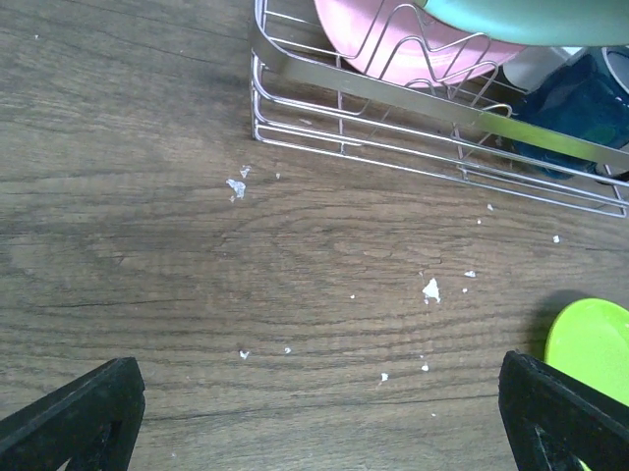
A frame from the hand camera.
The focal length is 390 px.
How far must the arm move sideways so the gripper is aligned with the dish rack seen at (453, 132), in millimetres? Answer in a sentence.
The sideways correction needed to align the end effector with the dish rack seen at (453, 132) is 121 mm to the right.
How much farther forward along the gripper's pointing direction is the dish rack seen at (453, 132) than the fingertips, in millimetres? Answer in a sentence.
The axial distance from the jaws to the dish rack seen at (453, 132) is 284 mm.
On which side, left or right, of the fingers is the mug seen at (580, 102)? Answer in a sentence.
With the gripper as reference, the mug seen at (580, 102) sits to the right.
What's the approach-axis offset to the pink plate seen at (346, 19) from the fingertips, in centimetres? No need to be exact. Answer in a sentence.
To be level with the pink plate seen at (346, 19), the gripper must still advance 26 cm.
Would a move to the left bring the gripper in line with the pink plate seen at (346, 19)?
No.
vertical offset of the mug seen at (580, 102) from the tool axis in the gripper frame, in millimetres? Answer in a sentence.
The up/down move of the end effector in its own frame that lines it up with the mug seen at (580, 102) is 43 mm up.
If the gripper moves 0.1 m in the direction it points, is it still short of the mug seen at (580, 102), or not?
Yes.
